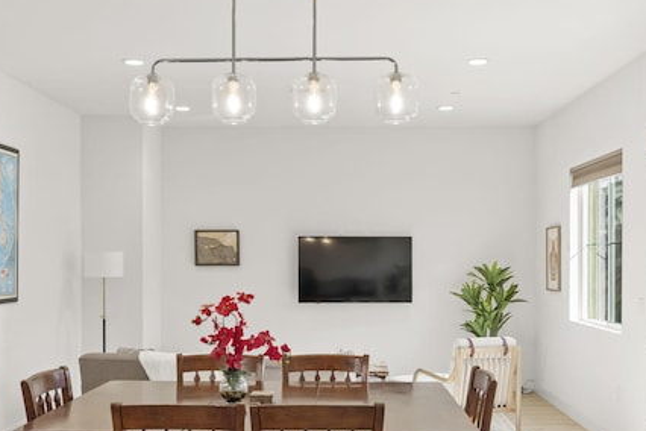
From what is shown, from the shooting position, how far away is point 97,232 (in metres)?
8.19

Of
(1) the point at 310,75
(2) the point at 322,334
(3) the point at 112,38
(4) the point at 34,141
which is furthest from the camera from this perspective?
(2) the point at 322,334

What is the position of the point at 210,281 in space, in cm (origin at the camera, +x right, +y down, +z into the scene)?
(-120, 70, 893)

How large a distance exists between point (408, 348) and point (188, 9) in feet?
16.7

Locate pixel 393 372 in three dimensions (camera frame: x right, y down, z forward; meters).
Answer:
(0.75, 1.67, 8.90)

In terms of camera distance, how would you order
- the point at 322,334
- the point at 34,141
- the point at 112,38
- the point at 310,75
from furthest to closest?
the point at 322,334, the point at 34,141, the point at 112,38, the point at 310,75

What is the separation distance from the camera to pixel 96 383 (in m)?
5.56

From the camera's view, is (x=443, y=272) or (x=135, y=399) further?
(x=443, y=272)

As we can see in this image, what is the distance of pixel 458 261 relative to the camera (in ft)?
29.3

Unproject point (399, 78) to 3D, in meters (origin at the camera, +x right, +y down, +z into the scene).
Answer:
(0.30, -0.54, 3.34)

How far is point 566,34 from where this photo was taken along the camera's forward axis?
5217mm

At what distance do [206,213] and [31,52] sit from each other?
3445mm

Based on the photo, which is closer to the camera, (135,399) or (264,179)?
(135,399)

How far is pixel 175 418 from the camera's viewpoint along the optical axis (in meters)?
2.57

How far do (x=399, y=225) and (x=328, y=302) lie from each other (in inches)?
44.0

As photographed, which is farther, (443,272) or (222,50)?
(443,272)

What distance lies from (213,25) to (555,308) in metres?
4.63

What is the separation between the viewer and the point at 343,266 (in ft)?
29.0

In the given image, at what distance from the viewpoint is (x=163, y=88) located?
335cm

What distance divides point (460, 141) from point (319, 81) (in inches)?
233

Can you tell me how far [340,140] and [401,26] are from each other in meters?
3.95

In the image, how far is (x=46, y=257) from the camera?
23.9ft

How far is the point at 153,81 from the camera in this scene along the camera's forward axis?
3.34m
